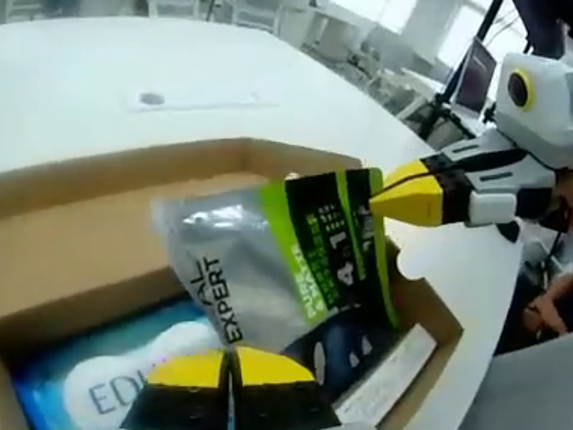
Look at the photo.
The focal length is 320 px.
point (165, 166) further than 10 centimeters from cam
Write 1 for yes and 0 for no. 1
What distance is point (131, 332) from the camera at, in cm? Roughly 17.0 centimeters.
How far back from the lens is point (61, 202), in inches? It's about 9.1 inches away.
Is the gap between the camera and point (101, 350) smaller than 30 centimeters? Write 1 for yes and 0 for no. 1
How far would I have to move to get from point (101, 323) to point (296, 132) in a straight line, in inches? I get 17.9 inches.
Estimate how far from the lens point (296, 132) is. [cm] Looks like 54.1 centimeters.
